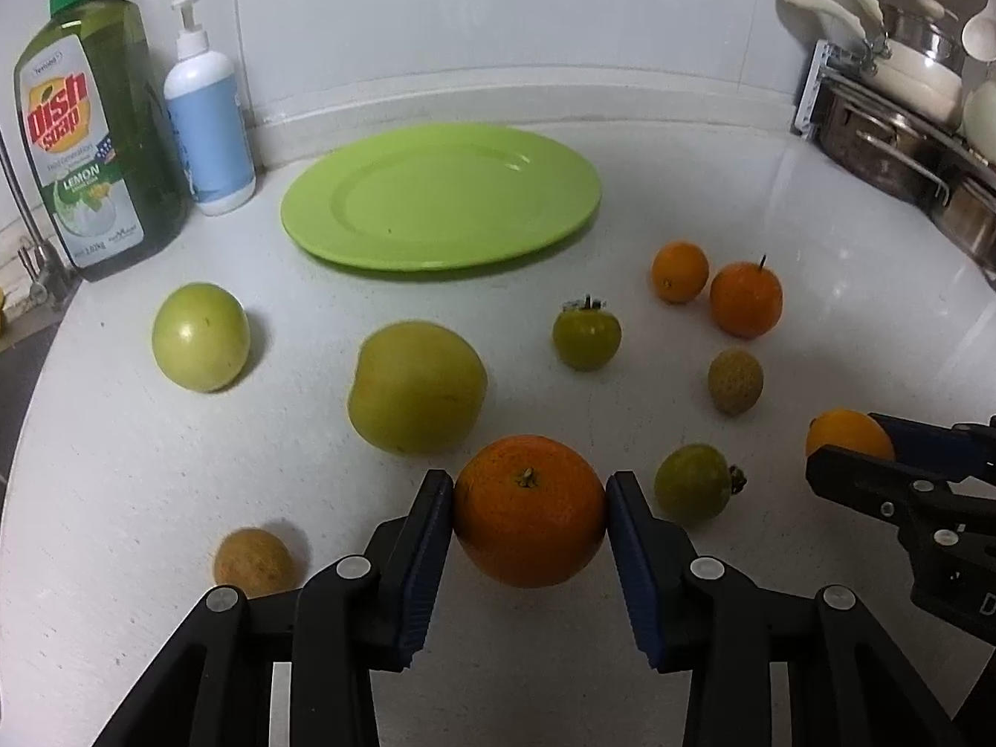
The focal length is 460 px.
If someone accidentally deleted half the image and the green apple vanished, which half went, left or right?
[1] right
[2] left
[2]
Which of the white pump bottle at 209,108 or the big yellow-green fruit at 418,386 could the wrist camera touch with a longer straight move?
[1] the white pump bottle
[2] the big yellow-green fruit
[1]
Making a collage where they overlap and the real depth order is kept, which of the green tomato-like fruit at 587,338 or the brown fruit at 253,565 goes in front?
[1] the brown fruit
[2] the green tomato-like fruit
[1]
When the white pump bottle at 209,108 is dragged toward the photo's centre, which side of it trails, left or right?
[1] left
[2] right
[1]
Suppose the small green fruit at 693,483 is centered in the frame; which way should the camera turn to center the white pump bottle at 209,108 instead, left or right?
[1] right
[2] left
[2]
